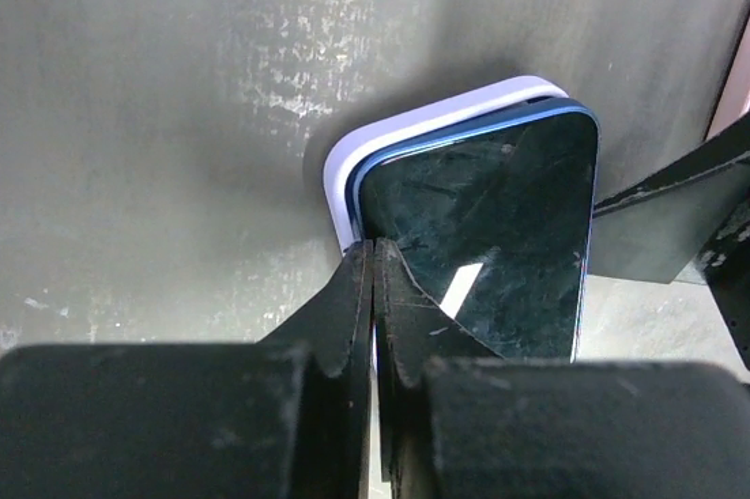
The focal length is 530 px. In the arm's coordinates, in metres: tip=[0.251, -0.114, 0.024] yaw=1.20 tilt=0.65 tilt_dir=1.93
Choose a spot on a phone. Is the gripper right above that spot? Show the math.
Phone: at (500, 226)
Going straight down, the gripper lands at: (351, 231)
Error right in the picture: about 0.036 m
Error up in the picture: about 0.003 m
Picture right, in the arm's axes = (cos(yaw), sin(yaw)) = (cos(1.20), sin(1.20)) = (0.362, 0.932)
Picture up, in the arm's axes = (-sin(yaw), cos(yaw)) = (-0.932, 0.362)
Move = error right * picture right + error up * picture up = 0.036 * (0.362, 0.932) + 0.003 * (-0.932, 0.362) = (0.010, 0.035) m
Goal = tip + move = (0.251, -0.114) + (0.010, 0.035) = (0.261, -0.079) m
Distance to move = sqrt(0.010^2 + 0.035^2) = 0.036 m
Lined up (within 0.02 m)? 0.036 >= 0.02, so no
